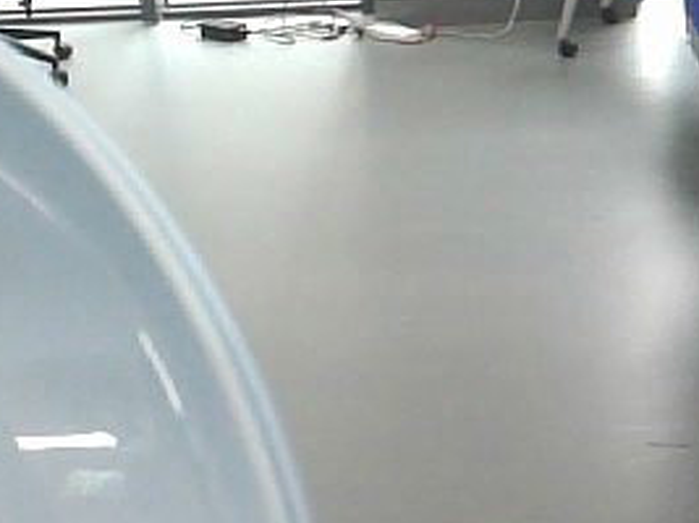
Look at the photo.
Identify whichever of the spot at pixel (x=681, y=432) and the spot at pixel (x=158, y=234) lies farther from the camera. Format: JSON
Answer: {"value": "spot at pixel (x=681, y=432)"}
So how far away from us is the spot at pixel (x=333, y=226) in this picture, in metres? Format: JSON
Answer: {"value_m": 2.94}
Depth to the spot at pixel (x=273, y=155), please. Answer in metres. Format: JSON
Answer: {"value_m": 3.43}
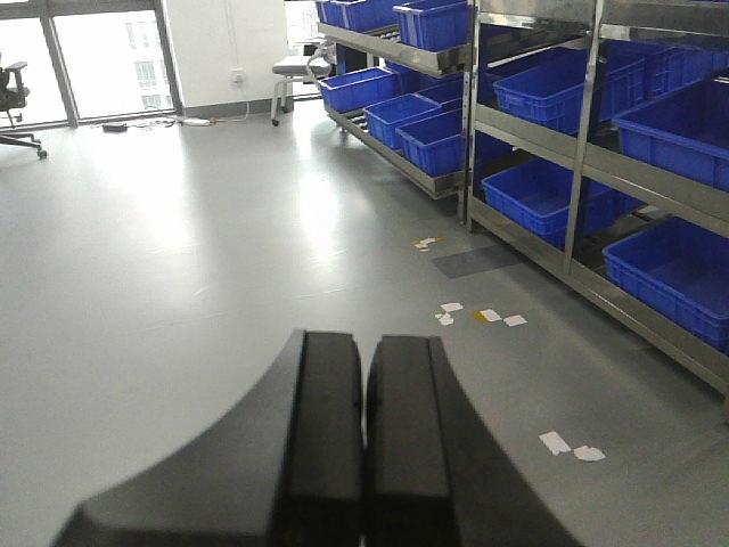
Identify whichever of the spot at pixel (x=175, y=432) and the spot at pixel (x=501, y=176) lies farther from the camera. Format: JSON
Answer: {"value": "spot at pixel (x=501, y=176)"}
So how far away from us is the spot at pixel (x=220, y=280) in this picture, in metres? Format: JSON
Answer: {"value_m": 2.18}
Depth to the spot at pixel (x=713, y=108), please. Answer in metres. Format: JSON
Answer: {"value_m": 1.61}
